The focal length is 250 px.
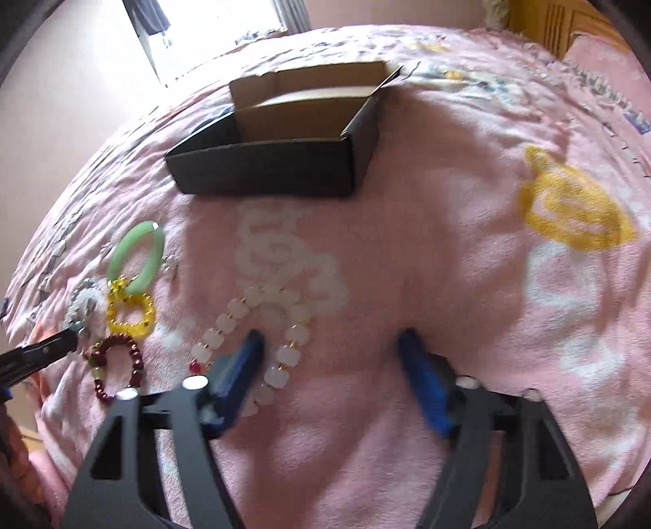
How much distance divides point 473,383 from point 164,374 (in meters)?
0.144

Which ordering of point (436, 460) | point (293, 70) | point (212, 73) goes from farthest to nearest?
point (212, 73)
point (293, 70)
point (436, 460)

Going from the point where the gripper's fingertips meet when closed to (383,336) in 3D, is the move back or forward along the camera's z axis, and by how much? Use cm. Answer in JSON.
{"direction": "back", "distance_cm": 3.0}

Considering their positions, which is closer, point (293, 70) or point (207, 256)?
point (207, 256)

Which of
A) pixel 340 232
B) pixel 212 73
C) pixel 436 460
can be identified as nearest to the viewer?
pixel 436 460

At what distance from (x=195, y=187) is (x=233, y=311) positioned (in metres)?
0.110

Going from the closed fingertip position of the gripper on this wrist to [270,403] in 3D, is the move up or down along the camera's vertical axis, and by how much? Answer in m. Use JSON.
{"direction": "down", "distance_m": 0.019}

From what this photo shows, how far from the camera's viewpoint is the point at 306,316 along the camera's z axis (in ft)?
0.359

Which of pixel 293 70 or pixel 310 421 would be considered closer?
pixel 310 421

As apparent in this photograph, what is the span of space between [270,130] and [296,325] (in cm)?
19.4

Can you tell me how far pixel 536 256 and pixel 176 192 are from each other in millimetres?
283

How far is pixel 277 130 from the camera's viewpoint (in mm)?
211

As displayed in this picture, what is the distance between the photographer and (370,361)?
3.71 inches

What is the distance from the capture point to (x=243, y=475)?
74mm

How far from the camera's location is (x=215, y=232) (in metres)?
0.153

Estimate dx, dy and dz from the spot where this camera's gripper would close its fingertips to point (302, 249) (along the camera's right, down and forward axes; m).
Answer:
(-0.014, -0.046, 0.001)

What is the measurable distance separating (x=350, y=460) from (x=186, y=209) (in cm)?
20.3

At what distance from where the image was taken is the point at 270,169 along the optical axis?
135mm

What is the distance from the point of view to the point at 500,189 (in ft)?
0.424

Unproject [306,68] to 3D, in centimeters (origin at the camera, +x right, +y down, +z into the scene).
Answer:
(-2.7, -25.7, 24.5)

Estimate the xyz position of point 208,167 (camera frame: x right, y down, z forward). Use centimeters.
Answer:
(-8.1, -6.8, 14.6)

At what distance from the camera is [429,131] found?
0.173 m

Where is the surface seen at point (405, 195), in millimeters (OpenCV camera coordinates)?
(46, -43, 139)

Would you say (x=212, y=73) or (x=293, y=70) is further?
(x=212, y=73)

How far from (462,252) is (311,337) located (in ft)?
0.276

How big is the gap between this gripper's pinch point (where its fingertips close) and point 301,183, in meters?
0.087

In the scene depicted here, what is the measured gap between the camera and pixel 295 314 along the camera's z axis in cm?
11.1
